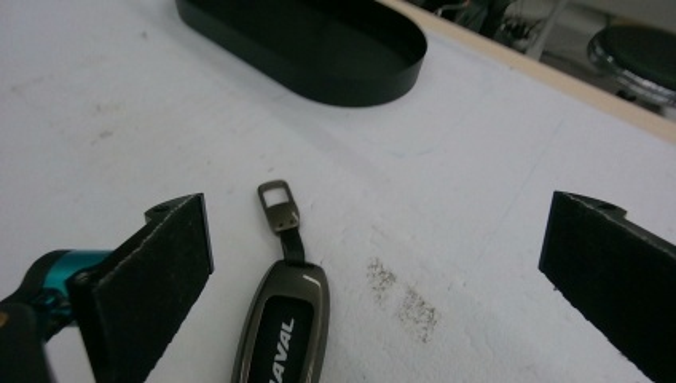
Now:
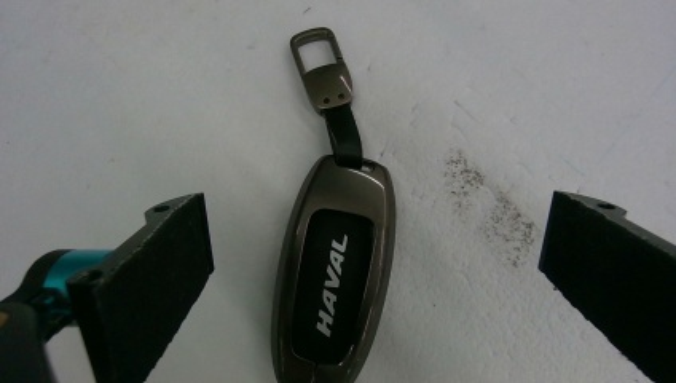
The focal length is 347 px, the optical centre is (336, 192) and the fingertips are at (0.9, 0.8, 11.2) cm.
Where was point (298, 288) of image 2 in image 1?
[254, 361]
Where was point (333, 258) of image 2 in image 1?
[282, 336]
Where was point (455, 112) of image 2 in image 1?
[372, 233]
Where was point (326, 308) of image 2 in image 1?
[275, 378]
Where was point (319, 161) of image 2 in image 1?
[273, 265]
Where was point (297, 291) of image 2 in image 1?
[252, 363]
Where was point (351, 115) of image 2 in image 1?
[298, 235]
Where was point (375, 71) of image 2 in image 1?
[316, 207]
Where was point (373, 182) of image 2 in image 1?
[313, 277]
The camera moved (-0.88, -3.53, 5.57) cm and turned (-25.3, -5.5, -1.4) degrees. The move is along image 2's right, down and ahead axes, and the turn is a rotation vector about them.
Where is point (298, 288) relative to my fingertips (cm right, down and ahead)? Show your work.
In image 1: (254, 361)
Lens distortion: small
Without the rotation = (254, 361) rotated by (25.3, 5.5, 1.4) degrees = (293, 193)
Shift in y = 193 − 288 = -95 px
Pixels from centre = 193 − 192 = 1 px
Depth = (focal length × move down − pixels from centre × move ahead) ÷ shift = (347 × (-3.53) − 1 × 5.57) ÷ (-95) = (-1224.91 − 5.57) ÷ (-95) = -1230.48 ÷ (-95) = 13.0 cm
Right of the camera = (x − centre x) × depth ÷ focal length = (298 − 336) × 13.0 ÷ 347 = -1.4 cm
Down from the camera = (y − centre y) × depth ÷ focal length = (288 − 192) × 13.0 ÷ 347 = 3.6 cm
From the fingertips = (right, down, depth) − fingertips = (-1.4, 3.6, 13.0) − (0.9, 0.8, 11.2) = (-2.3, 2.8, 1.8) cm
Between the fingers? no
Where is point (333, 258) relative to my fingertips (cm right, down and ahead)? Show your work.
In image 1: (282, 336)
Lens distortion: small
Without the rotation = (282, 336) rotated by (25.3, 5.5, 1.4) degrees = (318, 174)
Shift in y = 174 − 258 = -84 px
Pixels from centre = 174 − 192 = -18 px
Depth = (focal length × move down − pixels from centre × move ahead) ÷ shift = (347 × (-3.53) − (-18) × 5.57) ÷ (-84) = (-1224.91 − (-100.26)) ÷ (-84) = -1124.65 ÷ (-84) = 13.4 cm
Right of the camera = (x − centre x) × depth ÷ focal length = (333 − 336) × 13.4 ÷ 347 = -0.1 cm
Down from the camera = (y − centre y) × depth ÷ focal length = (258 − 192) × 13.4 ÷ 347 = 2.5 cm
From the fingertips = (right, down, depth) − fingertips = (-0.1, 2.5, 13.4) − (0.9, 0.8, 11.2) = (-1.0, 1.7, 2.2) cm
Between the fingers? no
